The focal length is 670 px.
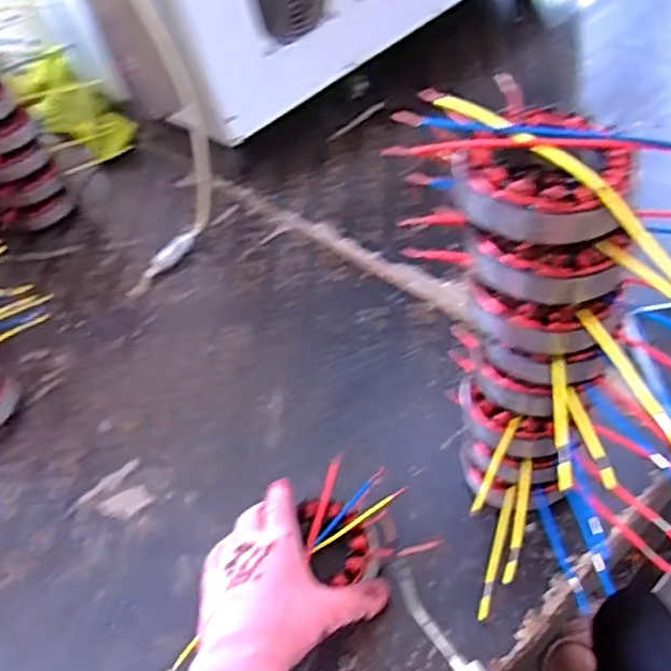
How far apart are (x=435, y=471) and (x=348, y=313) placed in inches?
8.79

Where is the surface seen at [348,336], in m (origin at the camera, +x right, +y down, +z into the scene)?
(0.015, 0.006, 0.663)

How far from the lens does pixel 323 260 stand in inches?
29.53

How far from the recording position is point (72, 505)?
580mm

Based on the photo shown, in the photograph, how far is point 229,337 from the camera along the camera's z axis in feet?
2.28

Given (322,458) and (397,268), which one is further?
(397,268)

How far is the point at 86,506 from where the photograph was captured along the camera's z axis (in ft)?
1.88

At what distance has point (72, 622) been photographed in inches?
19.66

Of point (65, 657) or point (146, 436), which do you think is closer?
point (65, 657)

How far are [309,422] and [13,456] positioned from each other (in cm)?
27.4

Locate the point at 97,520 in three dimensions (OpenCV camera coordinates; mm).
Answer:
(-193, 156, 560)

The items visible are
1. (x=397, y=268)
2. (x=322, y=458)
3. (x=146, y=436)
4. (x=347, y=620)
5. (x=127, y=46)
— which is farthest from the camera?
(x=127, y=46)

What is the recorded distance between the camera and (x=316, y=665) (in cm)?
43.6

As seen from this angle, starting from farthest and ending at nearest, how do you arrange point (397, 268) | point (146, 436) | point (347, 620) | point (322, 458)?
1. point (397, 268)
2. point (146, 436)
3. point (322, 458)
4. point (347, 620)

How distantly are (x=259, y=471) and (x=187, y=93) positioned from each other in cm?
44.1

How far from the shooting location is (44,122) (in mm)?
1012

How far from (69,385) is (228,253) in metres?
0.23

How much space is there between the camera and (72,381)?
68.4 cm

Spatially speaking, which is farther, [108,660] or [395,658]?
[108,660]

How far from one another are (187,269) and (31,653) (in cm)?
44.0

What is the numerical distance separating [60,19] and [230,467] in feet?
2.36

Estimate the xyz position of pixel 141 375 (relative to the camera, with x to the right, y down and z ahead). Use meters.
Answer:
(-0.184, 0.045, 0.681)

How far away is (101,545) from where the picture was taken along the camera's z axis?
1.774 ft
